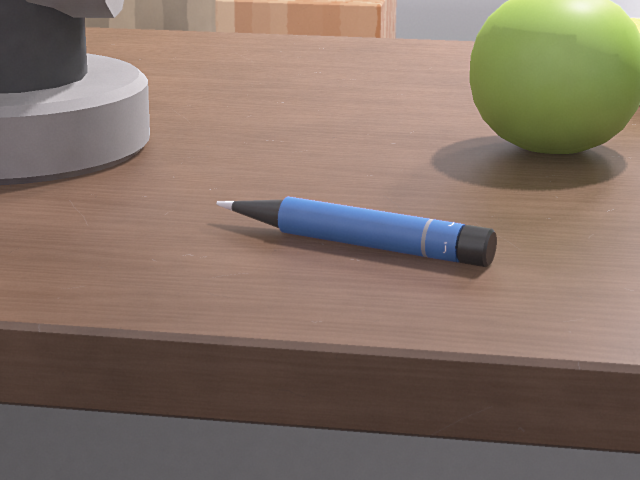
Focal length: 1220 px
Seen from the camera, the marker @ (374, 229) lies at a depth of 45.1 centimetres.
In this photo, of the point at (608, 355) and the point at (538, 145), the more distant one is the point at (538, 145).
Measured from the camera, the point at (538, 21) is 55.1 centimetres away.
The distance separating the point at (54, 2) and the marker @ (374, 229) is roughly 19.0 centimetres.
Between the point at (54, 2) and the point at (187, 308), the one more in the foreground is the point at (187, 308).
When the point at (174, 414) and the point at (110, 159) are compared by distance to the camera, the closer is the point at (174, 414).
Measured in 3D, the distance from the point at (608, 355) to the point at (187, 308) is 13.6 centimetres.
